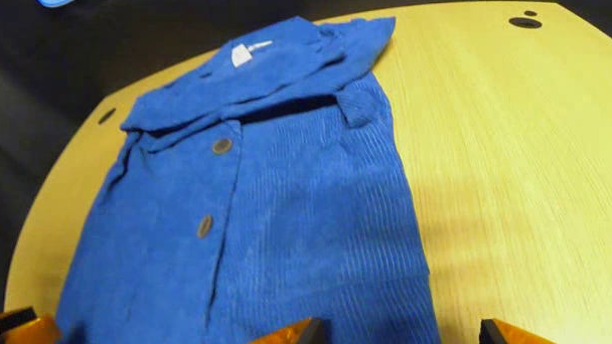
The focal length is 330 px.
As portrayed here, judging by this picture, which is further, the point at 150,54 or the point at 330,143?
the point at 150,54

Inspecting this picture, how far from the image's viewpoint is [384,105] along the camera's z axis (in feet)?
1.00

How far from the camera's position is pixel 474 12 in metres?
0.46

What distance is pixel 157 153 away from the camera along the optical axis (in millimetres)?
382

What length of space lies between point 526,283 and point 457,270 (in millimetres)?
46

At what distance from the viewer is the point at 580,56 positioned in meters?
0.29

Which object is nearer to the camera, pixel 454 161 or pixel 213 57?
pixel 454 161

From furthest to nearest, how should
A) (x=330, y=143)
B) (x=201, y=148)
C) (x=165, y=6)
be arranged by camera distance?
(x=165, y=6)
(x=201, y=148)
(x=330, y=143)

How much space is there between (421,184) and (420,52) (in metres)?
0.25

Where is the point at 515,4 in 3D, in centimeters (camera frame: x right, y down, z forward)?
(37.7, -39.7, 45.9)

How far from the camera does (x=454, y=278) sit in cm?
17.1

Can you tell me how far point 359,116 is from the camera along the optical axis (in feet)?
0.95

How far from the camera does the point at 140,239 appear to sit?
285mm

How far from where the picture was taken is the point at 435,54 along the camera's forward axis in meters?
0.37

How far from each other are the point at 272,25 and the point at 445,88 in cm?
40.6

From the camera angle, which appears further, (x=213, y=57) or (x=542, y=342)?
(x=213, y=57)

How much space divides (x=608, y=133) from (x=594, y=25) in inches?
23.06

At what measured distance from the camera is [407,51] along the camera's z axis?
1.288 ft

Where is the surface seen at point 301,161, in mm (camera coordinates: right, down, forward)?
(-4, -10, 280)

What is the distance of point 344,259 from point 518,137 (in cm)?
18.8

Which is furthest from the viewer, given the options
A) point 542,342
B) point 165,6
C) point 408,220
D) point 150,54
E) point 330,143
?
point 150,54

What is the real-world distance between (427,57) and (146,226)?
0.39 metres

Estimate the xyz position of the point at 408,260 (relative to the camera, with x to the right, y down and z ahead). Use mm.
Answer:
(60, 60, 181)
